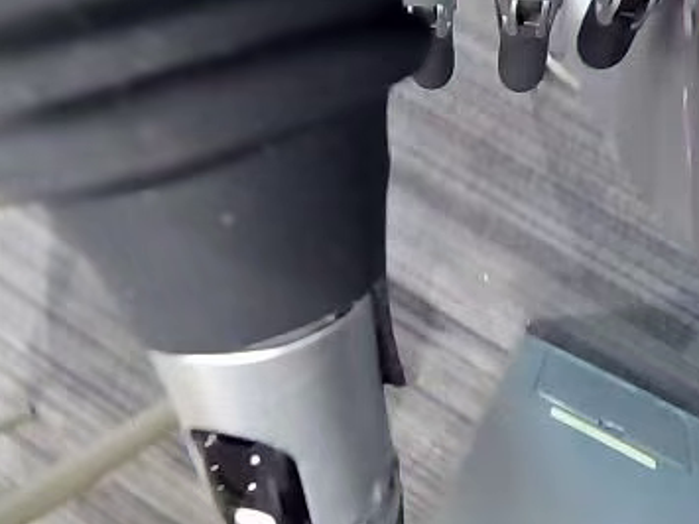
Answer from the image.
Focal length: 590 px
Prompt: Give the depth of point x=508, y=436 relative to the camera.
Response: It's about 46 centimetres away.

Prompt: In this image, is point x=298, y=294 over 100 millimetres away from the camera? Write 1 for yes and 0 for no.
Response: 0

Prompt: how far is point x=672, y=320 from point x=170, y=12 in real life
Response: The distance is about 62 centimetres.

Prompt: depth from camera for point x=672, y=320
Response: The camera is 56 centimetres from point x=672, y=320.

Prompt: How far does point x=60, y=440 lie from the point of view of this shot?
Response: The depth is 97 centimetres.

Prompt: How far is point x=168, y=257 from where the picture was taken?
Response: The camera is 6 centimetres from point x=168, y=257.

